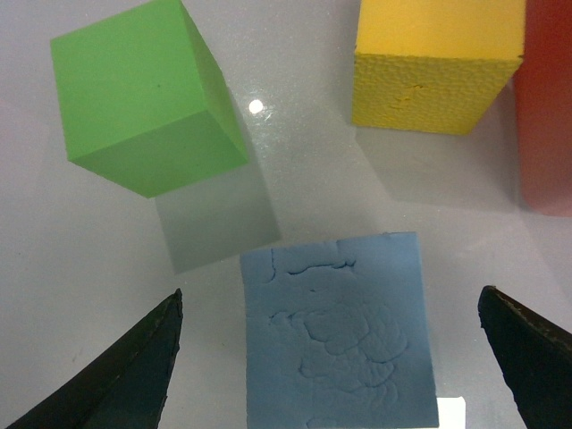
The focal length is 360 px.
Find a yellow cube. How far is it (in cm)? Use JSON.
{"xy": [438, 63], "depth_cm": 13.5}
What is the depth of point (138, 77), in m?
0.147
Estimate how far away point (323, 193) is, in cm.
19.7
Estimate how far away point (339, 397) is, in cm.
10.6
